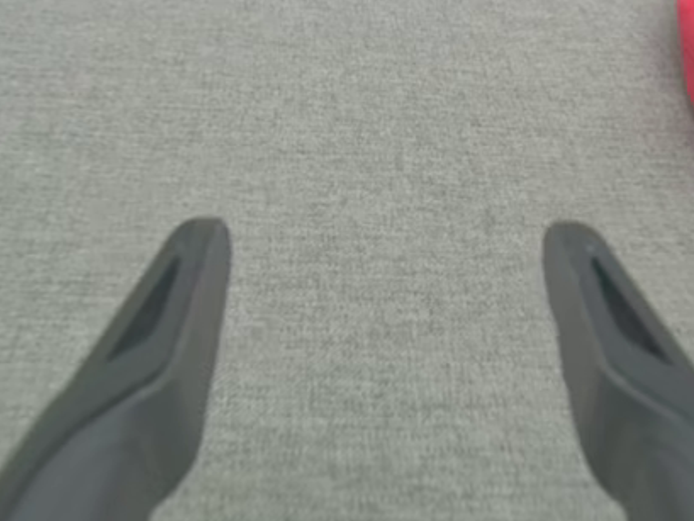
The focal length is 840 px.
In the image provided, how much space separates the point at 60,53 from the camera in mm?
234

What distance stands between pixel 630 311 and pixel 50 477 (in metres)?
0.06

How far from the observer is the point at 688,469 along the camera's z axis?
0.231ft

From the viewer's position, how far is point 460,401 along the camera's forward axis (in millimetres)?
163

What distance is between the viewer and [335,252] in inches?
7.35

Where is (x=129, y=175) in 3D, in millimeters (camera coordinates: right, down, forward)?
(-51, -20, 200)

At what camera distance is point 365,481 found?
15.2 centimetres

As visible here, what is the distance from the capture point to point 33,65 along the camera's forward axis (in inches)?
9.04

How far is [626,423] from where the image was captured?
0.257 feet

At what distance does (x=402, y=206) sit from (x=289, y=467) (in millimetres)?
71

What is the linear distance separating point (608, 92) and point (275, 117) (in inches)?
3.87

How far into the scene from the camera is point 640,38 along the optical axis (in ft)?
0.87

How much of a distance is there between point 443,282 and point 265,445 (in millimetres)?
53

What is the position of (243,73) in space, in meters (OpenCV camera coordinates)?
(-0.029, -0.052, 0.232)

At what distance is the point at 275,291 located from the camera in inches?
7.03

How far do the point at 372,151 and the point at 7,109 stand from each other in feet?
0.31

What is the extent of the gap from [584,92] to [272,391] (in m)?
0.13

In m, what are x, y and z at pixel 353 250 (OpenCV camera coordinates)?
(0.002, -0.002, 0.188)
